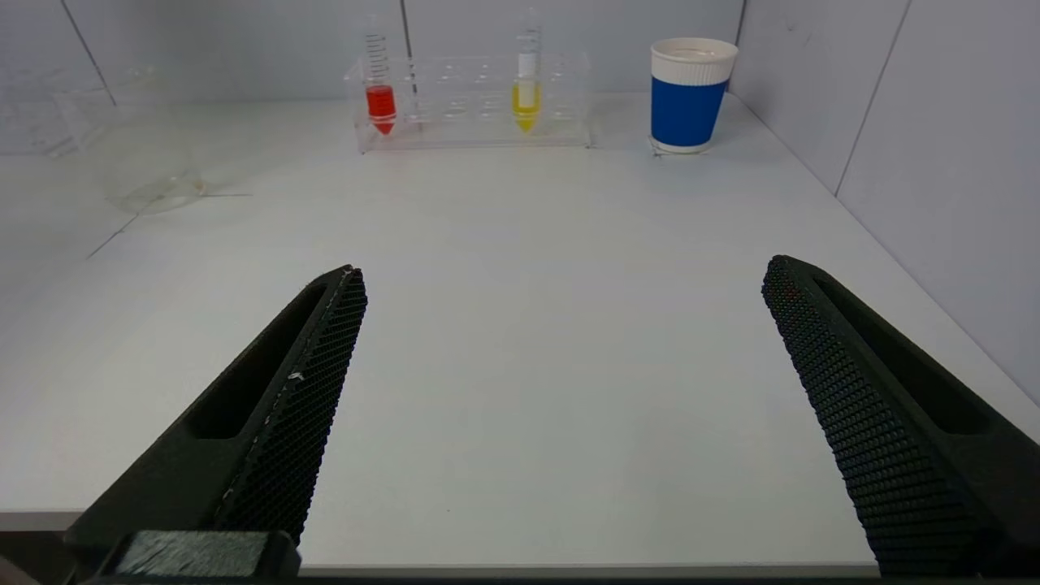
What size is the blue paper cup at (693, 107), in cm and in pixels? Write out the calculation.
Actual size ≈ 10.9 cm
Edge pixels: (693, 153), (694, 38)
Size in the image = √((694 − 693)² + (153 − 38)²) = 115 px
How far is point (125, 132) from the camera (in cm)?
40.6
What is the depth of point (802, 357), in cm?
10.9
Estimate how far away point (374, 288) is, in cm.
35.8
